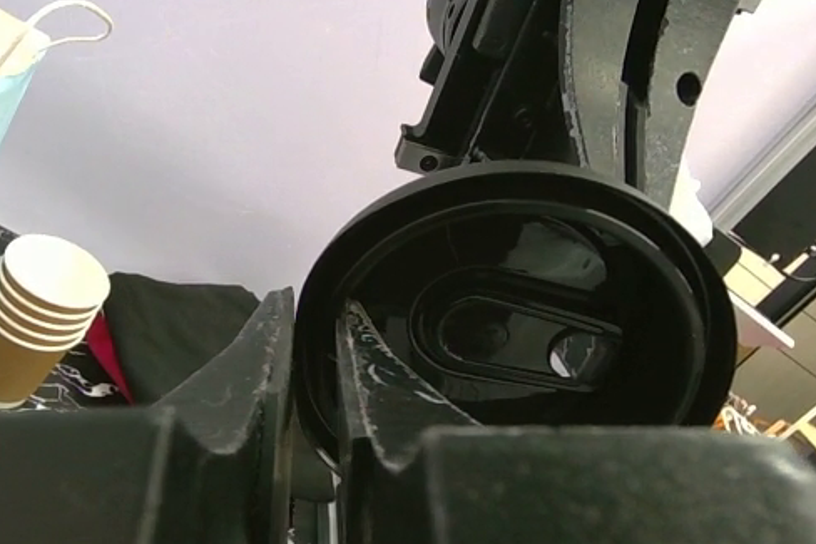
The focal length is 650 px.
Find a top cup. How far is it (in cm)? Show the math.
Pixel: (56, 273)
Endpoints: (7, 250), (104, 298)
Size in pixels = √((104 - 7)² + (298 - 250)²) = 108 px
Actual size ≈ 8.5 cm
Distance = focal length · actual size / size in pixels = 650 · 8.5 / 108 = 51.2 cm
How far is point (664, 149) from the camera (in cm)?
16.7
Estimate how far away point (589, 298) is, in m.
0.135
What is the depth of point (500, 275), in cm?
13.2
